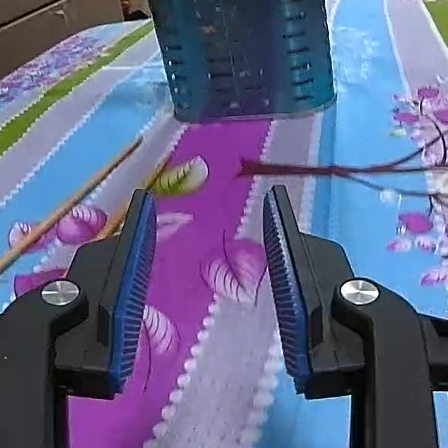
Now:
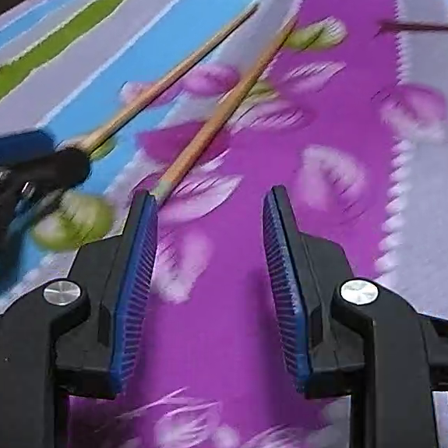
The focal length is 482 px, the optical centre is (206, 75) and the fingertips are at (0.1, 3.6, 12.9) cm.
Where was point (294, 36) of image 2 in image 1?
[162, 178]
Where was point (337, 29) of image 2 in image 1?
[199, 173]
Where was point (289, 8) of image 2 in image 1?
[168, 142]
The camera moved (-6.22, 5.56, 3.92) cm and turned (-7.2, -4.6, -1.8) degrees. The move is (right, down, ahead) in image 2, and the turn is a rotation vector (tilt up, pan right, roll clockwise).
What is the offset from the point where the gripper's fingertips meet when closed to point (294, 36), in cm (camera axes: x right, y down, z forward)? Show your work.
Same point in image 1: (162, 178)
Lens distortion: small
Corrected for the turn = (162, 178) rotated by (7.2, 4.6, 1.8) degrees = (199, 115)
Parallax in x = 199 - 294 = -95 px
Pixels from centre = 199 - 206 = -7 px
Depth = (focal length × move right - pixels from centre × move ahead) / parallax = (482 × (-6.22) - (-7) × 3.92) / (-95) = (-2998.04 - (-27.44)) / (-95) = -2970.6 / (-95) = 31.3 cm
Right of the camera = (x - centre x) × depth / focal length = (294 - 206) × 31.3 / 482 = 5.7 cm
Down from the camera = (y - centre y) × depth / focal length = (36 - 75) × 31.3 / 482 = -2.5 cm
Offset = (right, down, depth) - fingertips = (5.7, -2.5, 31.3) - (0.1, 3.6, 12.9) = (5.6, -6.1, 18.4) cm
Would the fingertips close on that exact spot? no
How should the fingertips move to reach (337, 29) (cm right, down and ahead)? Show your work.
Same point in image 1: (199, 173)
Lens distortion: small
Corrected for the turn = (199, 173) rotated by (7.2, 4.6, 1.8) degrees = (235, 112)
Parallax in x = 235 - 337 = -102 px
Pixels from centre = 235 - 206 = 29 px
Depth = (focal length × move right - pixels from centre × move ahead) / parallax = (482 × (-6.22) - 29 × 3.92) / (-102) = (-2998.04 - 113.68) / (-102) = -3111.72 / (-102) = 30.5 cm
Right of the camera ≈ 8.5 cm
Down from the camera ≈ -3.0 cm
Offset = (right, down, depth) - fingertips = (8.5, -3.0, 30.5) - (0.1, 3.6, 12.9) = (8.4, -6.6, 17.6) cm
Would the fingertips close on that exact spot? no
